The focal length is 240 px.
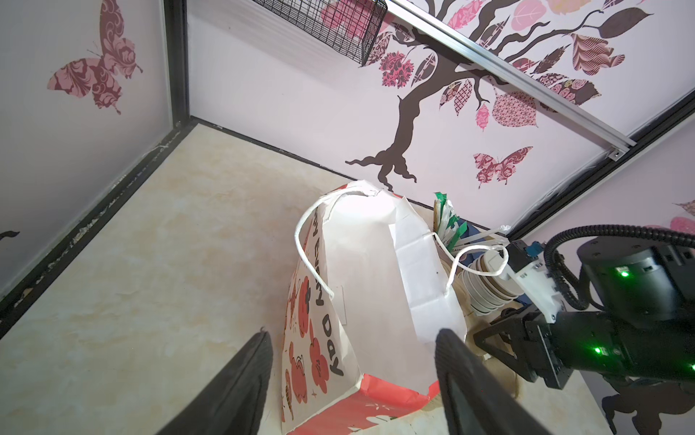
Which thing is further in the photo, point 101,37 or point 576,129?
point 576,129

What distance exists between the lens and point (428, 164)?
79.9 cm

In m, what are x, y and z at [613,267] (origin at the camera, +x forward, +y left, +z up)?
(0.220, -0.238, -0.050)

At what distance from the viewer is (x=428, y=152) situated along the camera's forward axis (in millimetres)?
769

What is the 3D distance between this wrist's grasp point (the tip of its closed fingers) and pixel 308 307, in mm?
157

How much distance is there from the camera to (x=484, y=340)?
34.4 cm

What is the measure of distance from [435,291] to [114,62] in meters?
0.608

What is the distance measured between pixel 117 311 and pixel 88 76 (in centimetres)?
33.7

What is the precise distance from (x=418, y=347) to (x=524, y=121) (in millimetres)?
737

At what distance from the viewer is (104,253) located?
37.2 cm

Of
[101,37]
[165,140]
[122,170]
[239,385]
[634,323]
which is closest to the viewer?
[239,385]

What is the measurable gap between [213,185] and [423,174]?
627mm

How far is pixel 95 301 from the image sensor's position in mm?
333

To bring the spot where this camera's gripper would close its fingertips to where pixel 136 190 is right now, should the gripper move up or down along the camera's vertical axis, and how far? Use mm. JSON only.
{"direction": "up", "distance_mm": 82}

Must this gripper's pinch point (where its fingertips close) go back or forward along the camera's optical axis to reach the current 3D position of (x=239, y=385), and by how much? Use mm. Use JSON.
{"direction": "back", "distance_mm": 24}

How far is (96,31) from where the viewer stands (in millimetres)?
366

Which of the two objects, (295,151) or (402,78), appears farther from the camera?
(295,151)

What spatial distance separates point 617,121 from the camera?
0.695 m

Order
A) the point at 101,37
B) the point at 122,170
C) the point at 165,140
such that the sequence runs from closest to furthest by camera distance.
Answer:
the point at 101,37 → the point at 122,170 → the point at 165,140

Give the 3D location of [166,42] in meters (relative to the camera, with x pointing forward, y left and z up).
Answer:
(0.522, 0.397, 0.335)

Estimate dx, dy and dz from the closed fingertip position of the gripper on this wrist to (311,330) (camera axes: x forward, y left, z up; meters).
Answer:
(0.131, 0.036, -0.055)

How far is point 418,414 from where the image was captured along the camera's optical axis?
410 millimetres

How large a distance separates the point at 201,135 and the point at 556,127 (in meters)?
1.004

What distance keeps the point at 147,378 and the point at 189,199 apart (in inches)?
11.43

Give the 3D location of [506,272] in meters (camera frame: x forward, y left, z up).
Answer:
(0.323, -0.208, -0.080)

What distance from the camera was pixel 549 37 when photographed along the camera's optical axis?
0.564 m

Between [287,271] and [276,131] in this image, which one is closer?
[287,271]
